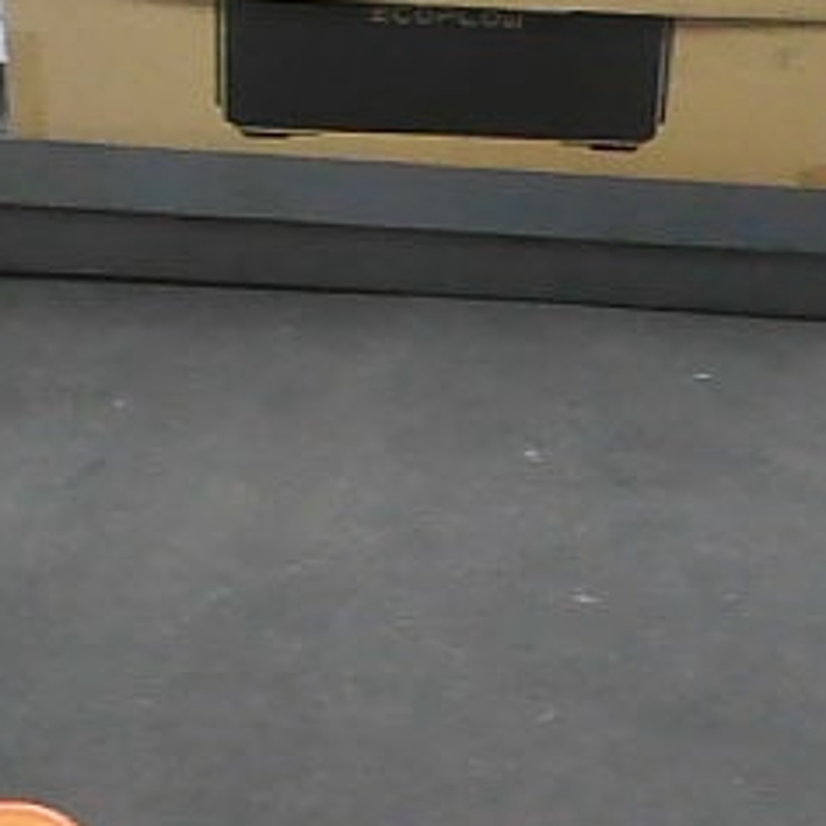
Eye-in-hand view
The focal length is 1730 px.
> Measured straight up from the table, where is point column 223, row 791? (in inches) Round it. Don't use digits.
zero inches
